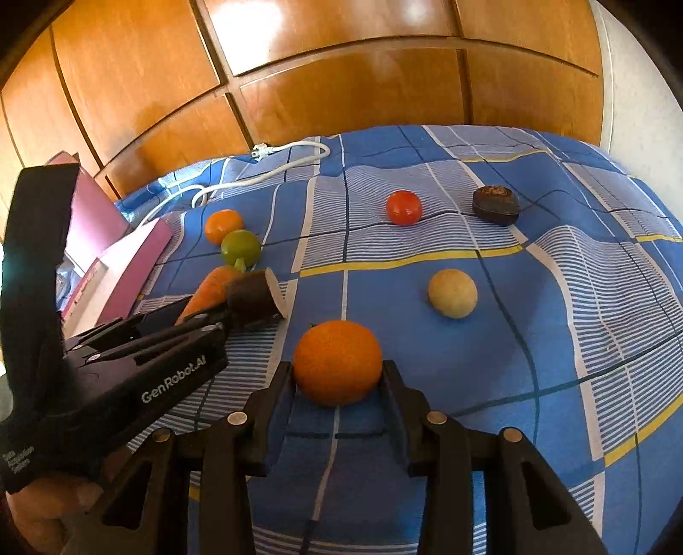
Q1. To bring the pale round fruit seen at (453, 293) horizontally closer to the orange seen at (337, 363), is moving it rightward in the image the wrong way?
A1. yes

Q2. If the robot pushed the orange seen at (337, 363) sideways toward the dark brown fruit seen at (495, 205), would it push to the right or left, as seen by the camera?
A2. right

